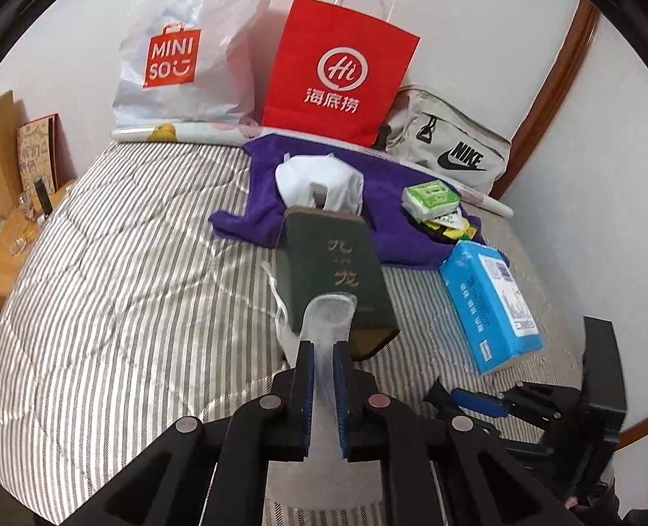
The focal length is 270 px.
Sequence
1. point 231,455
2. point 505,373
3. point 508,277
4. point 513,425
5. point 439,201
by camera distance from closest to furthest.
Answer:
1. point 231,455
2. point 513,425
3. point 505,373
4. point 508,277
5. point 439,201

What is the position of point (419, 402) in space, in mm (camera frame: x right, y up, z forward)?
(89, -127, 212)

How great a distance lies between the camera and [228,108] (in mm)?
366

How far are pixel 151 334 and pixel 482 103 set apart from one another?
841mm

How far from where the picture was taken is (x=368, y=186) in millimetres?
420

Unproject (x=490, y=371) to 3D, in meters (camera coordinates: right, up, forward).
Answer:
(0.190, -0.120, 0.244)

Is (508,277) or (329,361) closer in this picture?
(329,361)

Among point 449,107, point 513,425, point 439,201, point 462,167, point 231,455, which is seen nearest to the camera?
point 231,455

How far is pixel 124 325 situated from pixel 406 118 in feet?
1.88

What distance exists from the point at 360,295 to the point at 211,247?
0.16 meters

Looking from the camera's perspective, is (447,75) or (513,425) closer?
(513,425)

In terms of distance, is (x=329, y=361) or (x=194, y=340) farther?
(x=194, y=340)

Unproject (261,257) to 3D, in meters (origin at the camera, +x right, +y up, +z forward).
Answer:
(-0.064, 0.005, 0.268)

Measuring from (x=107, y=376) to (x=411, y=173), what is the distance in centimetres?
51.6

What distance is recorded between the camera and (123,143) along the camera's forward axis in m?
0.33

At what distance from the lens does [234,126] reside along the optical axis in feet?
1.21

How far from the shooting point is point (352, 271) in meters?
0.20

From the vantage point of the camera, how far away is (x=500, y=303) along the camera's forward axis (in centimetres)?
25.0

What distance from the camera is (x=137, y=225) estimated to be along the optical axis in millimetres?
244

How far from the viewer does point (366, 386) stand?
0.09 metres

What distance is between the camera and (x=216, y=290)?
0.748 feet

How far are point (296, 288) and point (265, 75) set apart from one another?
439 mm

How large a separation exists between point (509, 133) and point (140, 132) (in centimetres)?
93.4
